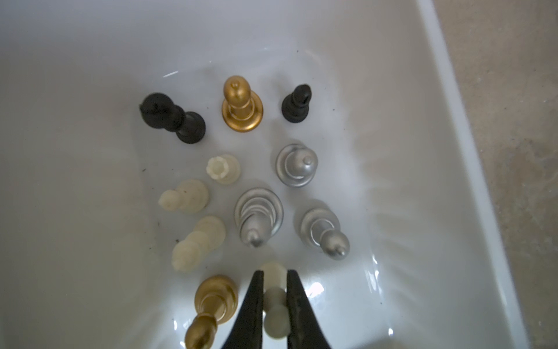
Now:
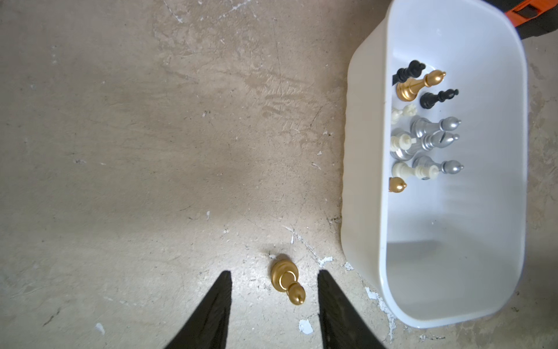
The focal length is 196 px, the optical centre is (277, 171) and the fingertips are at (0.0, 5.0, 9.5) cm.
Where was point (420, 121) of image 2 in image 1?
[290, 150]
